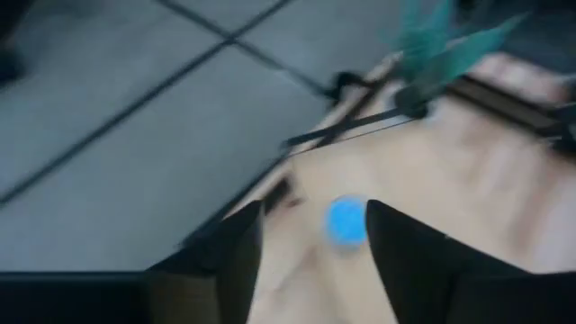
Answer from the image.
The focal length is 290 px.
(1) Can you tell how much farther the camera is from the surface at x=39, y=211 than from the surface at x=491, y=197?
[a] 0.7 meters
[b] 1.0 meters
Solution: b
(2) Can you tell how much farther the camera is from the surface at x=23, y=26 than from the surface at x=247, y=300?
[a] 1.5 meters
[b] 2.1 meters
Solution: b
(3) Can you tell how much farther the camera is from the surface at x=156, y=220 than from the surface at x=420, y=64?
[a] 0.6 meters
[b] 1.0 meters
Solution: b
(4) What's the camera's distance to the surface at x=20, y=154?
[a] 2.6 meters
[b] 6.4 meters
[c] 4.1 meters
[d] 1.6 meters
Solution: d
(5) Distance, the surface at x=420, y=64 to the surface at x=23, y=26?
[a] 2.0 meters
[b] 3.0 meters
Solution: b
